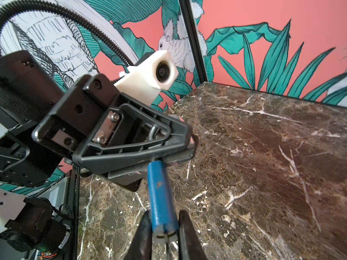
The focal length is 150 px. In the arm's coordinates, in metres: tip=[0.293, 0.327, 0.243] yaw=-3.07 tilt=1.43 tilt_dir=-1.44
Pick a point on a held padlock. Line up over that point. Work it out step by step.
Held padlock: at (161, 198)
Going straight down, the gripper lands at: (162, 217)
Offset right in the image ≈ 0.009 m
Offset up in the image ≈ -0.003 m
Image right, in the arm's axes = (cos(yaw), sin(yaw)) = (cos(-3.07), sin(-3.07)) = (-0.997, -0.072)
Image up, in the arm's axes = (-sin(yaw), cos(yaw)) = (0.072, -0.997)
Move = offset right * image right + offset up * image up = 0.009 * (-0.997, -0.072) + (-0.003) * (0.072, -0.997) = (-0.009, 0.002) m
Goal = tip + move = (0.293, 0.327) + (-0.009, 0.002) = (0.284, 0.329) m
Length of the move = sqrt((-0.009)^2 + 0.002^2) = 0.009 m
Lined up already (within 0.02 m)? 0.009 < 0.02, so yes
